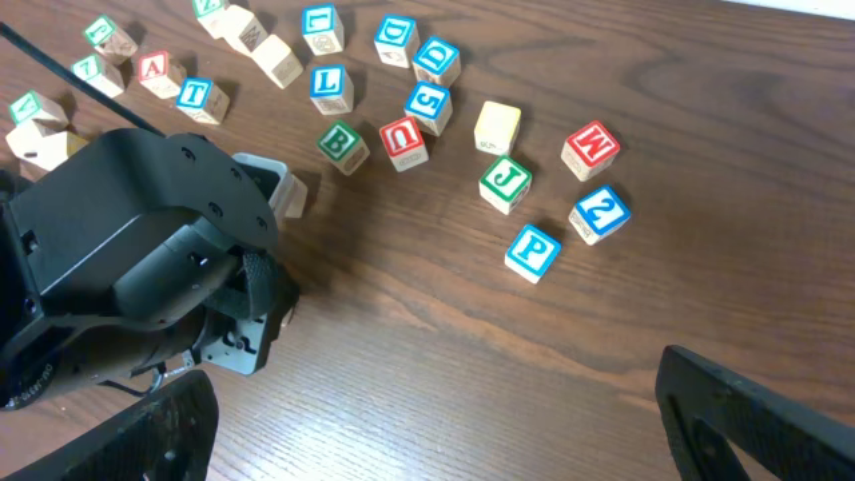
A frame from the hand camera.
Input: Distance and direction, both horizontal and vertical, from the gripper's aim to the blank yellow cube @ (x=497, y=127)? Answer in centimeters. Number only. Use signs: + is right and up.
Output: 5.7, 0.8
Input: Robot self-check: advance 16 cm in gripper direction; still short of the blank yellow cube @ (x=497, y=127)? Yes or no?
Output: Yes.
